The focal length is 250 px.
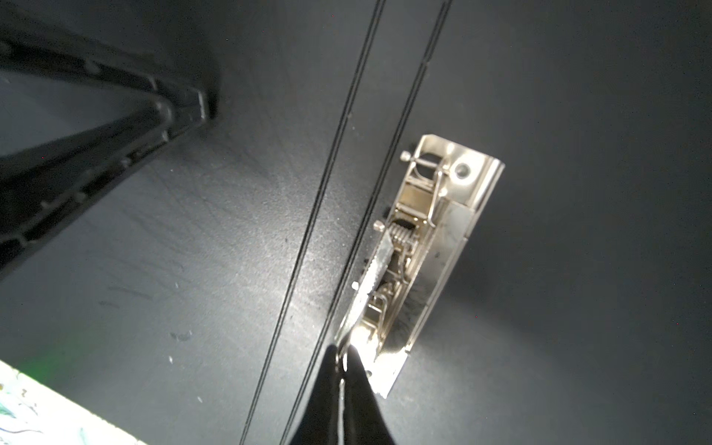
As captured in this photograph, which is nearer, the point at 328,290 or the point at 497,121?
the point at 497,121

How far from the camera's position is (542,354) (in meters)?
0.095

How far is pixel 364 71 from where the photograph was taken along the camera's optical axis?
0.284ft

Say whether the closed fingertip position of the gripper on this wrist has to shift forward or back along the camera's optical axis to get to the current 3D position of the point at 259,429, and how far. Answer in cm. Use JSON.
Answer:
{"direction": "forward", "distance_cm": 3.5}

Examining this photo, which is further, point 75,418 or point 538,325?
point 75,418

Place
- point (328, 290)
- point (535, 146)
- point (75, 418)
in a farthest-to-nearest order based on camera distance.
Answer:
1. point (75, 418)
2. point (328, 290)
3. point (535, 146)

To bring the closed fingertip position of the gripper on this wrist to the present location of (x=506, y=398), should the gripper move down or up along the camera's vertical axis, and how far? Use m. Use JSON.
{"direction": "down", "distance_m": 0.018}

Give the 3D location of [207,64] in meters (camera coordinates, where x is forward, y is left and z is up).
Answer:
(0.096, 0.052, 0.055)

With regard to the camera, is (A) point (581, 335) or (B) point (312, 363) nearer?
(A) point (581, 335)

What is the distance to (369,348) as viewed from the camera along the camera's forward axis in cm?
10.1

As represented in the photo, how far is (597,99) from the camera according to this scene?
3.00 inches

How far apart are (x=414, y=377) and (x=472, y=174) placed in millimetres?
82

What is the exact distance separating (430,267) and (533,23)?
0.257 ft

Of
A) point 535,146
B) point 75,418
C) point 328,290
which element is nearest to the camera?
point 535,146

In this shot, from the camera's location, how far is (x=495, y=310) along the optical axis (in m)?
0.095

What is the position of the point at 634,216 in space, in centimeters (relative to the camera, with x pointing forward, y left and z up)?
(8.0, -9.4, 0.0)

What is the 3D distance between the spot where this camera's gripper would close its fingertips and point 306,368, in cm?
3.1

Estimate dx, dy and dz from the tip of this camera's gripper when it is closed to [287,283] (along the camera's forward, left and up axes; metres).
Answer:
(0.014, 0.023, 0.023)

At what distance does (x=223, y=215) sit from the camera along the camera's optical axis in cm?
10.8

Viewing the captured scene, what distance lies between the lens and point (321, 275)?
4.13 inches

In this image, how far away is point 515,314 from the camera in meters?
0.094

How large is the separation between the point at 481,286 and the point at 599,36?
0.263 ft

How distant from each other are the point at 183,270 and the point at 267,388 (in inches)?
2.64

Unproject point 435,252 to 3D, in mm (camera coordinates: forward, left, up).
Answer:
(91, -33, -12)

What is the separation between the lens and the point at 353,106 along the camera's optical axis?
0.089m

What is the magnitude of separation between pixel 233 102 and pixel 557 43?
11.0cm

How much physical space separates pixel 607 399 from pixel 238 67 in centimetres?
18.1
